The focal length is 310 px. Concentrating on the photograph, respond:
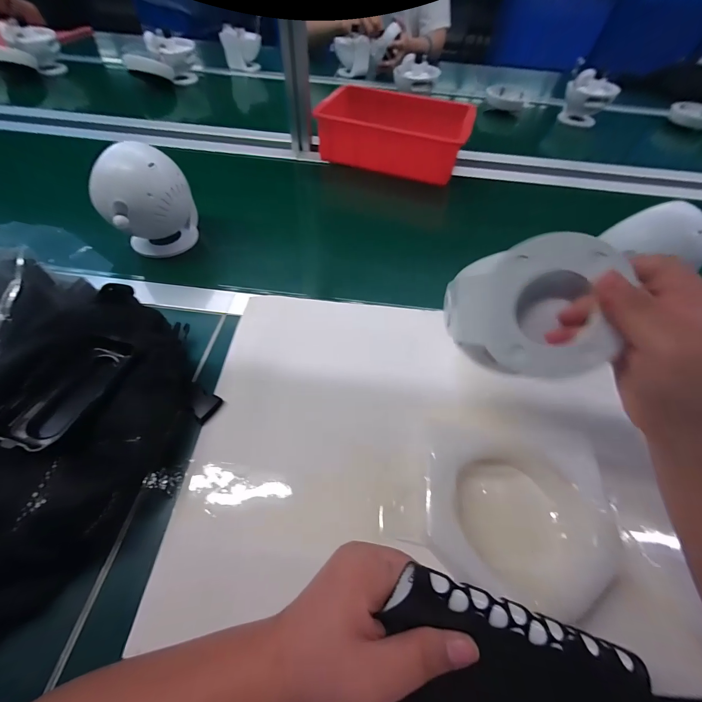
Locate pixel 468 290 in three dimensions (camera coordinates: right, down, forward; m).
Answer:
(0.085, -0.044, 0.225)

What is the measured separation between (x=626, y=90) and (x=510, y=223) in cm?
93.4

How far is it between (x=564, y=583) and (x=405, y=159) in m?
0.660

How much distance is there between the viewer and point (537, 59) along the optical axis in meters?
1.874

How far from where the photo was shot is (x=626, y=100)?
1108 millimetres

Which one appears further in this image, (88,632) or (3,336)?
(3,336)

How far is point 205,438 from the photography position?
0.306 m

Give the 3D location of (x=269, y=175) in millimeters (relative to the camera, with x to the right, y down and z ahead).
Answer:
(-186, -401, 712)

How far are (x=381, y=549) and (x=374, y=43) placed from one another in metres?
1.253

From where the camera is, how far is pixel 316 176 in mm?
734

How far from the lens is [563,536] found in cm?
24.8

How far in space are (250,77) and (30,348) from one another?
3.617ft

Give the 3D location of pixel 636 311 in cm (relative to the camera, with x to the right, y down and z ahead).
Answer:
(16.2, -2.3, 17.7)

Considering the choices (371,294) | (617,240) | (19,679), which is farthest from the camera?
(371,294)

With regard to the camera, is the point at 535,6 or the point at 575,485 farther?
the point at 535,6

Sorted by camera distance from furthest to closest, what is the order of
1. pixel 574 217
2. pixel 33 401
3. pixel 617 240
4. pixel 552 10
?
1. pixel 552 10
2. pixel 574 217
3. pixel 617 240
4. pixel 33 401

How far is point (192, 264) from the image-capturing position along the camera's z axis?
2.421 ft

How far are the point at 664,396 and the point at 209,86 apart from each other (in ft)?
4.168

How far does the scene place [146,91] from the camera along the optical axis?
2.771 feet

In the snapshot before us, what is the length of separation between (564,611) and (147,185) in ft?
1.904

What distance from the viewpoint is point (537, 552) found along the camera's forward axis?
0.249m

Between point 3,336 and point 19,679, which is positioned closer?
point 19,679

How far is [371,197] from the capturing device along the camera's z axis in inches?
30.19
